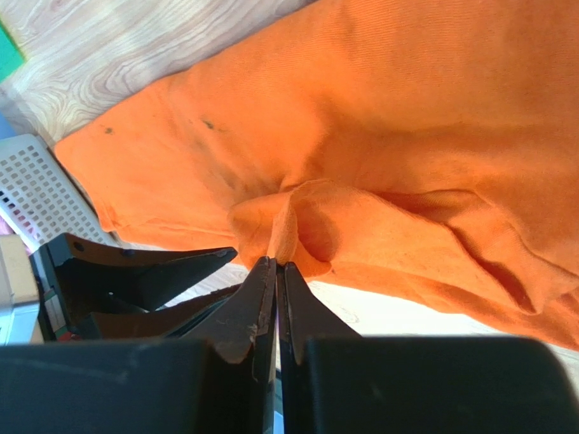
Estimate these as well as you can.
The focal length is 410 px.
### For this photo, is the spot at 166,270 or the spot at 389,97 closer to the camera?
The spot at 389,97.

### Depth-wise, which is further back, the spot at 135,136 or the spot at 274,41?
The spot at 135,136.

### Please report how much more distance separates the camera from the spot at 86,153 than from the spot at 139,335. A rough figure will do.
About 22 centimeters.

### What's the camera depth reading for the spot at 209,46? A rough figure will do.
About 22 centimeters.

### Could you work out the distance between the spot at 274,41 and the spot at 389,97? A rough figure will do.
About 5 centimeters.

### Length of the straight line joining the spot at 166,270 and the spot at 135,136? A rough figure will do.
About 12 centimeters.

